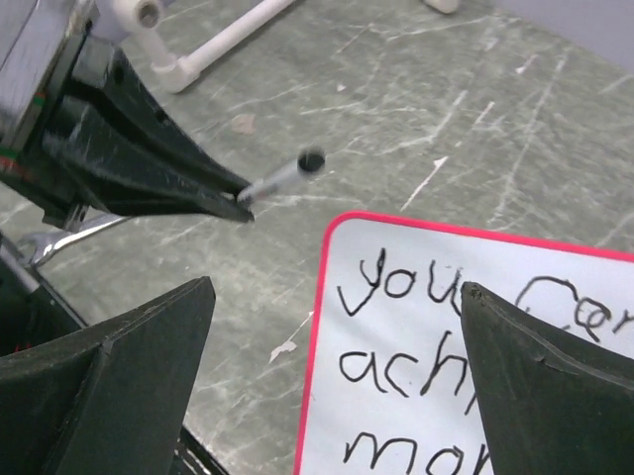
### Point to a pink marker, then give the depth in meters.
I don't see a pink marker.

### Would the gripper have to move left or right to meet the whiteboard @ (x=398, y=327)? Tell me briefly.
From what I can see, right.

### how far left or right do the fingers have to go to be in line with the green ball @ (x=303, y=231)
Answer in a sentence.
I don't see a green ball.

### At which pixel can you see a marker, and how far away, in meters?
(x=289, y=175), 0.188 m

